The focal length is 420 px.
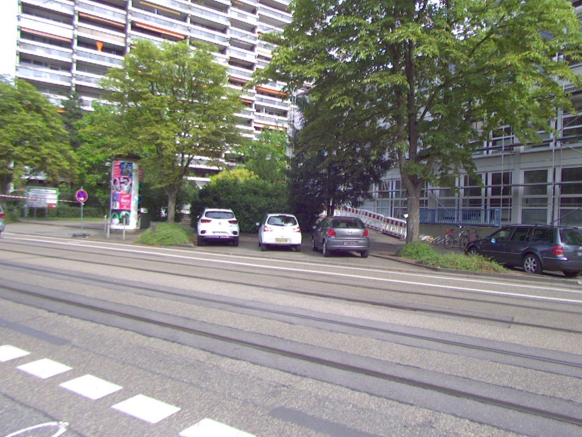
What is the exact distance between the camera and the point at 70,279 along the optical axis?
8810mm

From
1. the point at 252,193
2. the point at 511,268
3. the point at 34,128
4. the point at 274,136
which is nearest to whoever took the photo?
the point at 511,268

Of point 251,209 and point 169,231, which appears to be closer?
point 169,231

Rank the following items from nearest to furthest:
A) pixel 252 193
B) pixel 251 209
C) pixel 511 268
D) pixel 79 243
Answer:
1. pixel 511 268
2. pixel 79 243
3. pixel 251 209
4. pixel 252 193

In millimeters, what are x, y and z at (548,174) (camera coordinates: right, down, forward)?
(14182, -2343, 22336)

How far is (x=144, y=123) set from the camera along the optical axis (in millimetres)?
22164

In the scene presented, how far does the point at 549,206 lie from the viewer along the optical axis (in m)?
20.0

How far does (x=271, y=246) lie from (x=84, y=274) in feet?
26.9

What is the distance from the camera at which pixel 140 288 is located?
794cm

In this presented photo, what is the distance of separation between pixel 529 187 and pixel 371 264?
1307 cm

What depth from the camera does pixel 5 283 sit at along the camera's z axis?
8162 mm

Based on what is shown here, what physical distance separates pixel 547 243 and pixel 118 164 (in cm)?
2055

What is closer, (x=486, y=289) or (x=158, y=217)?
(x=486, y=289)

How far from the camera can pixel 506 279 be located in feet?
35.2

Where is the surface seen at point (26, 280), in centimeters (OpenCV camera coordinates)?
(-514, 115, 854)

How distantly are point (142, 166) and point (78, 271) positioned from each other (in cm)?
1492

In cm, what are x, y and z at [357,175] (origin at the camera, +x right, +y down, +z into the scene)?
(306, -191, 1899)

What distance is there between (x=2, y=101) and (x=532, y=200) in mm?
36385

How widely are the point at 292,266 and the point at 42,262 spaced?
6591mm

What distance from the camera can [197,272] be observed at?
10.3 metres

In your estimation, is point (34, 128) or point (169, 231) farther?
point (34, 128)

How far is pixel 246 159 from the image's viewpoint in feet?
190

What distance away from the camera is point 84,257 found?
1289cm
